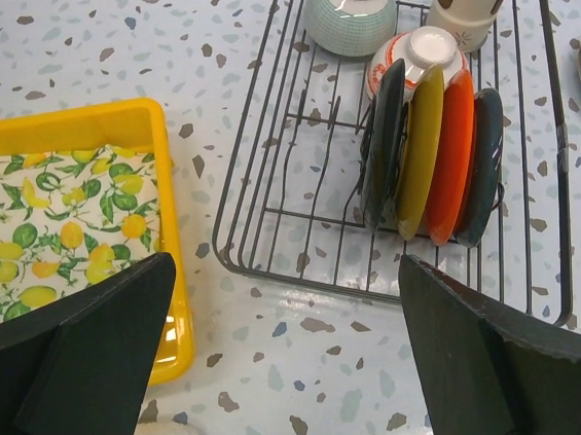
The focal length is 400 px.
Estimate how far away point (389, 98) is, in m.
0.29
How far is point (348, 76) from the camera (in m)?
0.47
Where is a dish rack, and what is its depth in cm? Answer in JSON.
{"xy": [288, 225], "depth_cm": 39.7}
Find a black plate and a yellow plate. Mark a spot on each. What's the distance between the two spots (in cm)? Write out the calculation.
Black plate: pixel (382, 135), depth ≈ 28.4 cm
Yellow plate: pixel (426, 107), depth ≈ 29.3 cm
Difference in the image plane ≈ 4.0 cm
Depth difference = 29.3 − 28.4 = 0.9 cm
Straight-line distance = √(difference in the image plane² + depth difference²) = √(4.0² + 0.9²) = 4.1 cm
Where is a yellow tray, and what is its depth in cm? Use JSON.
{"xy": [131, 124], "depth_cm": 38.2}
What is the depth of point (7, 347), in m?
0.07
